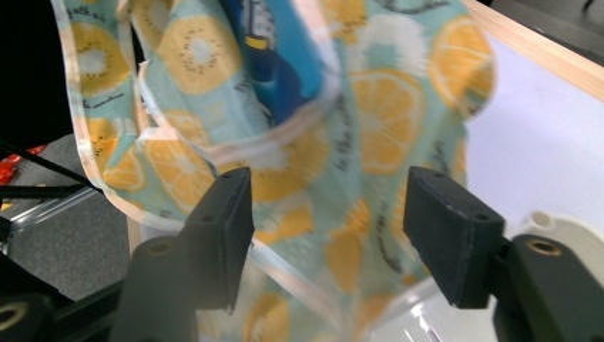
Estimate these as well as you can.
### Say how far the surface at (449, 238) is from the surface at (148, 301). I need it in inches. Digits only.
2.8

### Do you think the surface at (27, 231) or the surface at (449, 238) is closer to the camera?
surface at (449, 238)

### ok so the surface at (443, 247) and the surface at (148, 301), which one is further away from the camera in this shot
surface at (443, 247)

### Is the surface at (537, 69) nearer the camera than the surface at (453, 322) is?
no

### The surface at (477, 207) — depth? I need it in inches. Digits only.
3.1

